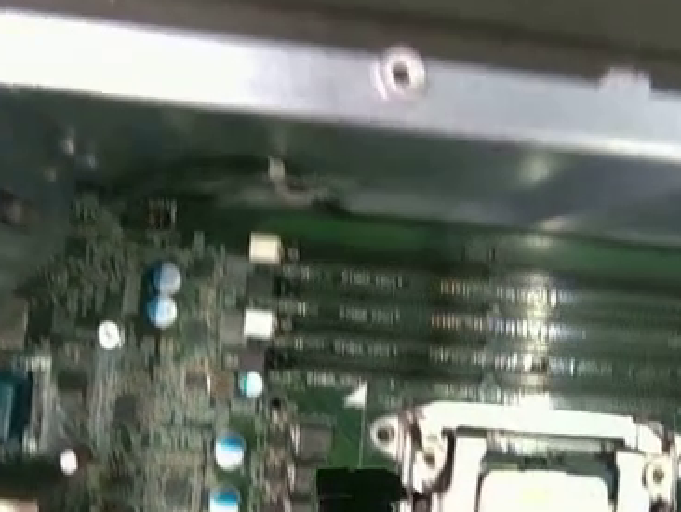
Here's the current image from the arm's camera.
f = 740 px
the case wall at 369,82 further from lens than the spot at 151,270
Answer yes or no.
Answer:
no
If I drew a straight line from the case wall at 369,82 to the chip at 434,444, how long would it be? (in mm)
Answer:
About 166 millimetres apart.
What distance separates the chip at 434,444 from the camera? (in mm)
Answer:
219 millimetres, roughly.
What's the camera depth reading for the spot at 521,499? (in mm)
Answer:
218 millimetres from the camera.
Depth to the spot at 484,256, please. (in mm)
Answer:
I'd say 225 millimetres.
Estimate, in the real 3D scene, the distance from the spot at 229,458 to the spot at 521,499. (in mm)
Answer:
I get 85 millimetres.
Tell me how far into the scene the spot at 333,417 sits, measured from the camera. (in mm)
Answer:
Somewhere near 218 millimetres.
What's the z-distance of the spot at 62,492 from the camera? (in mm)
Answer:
Around 206 millimetres.
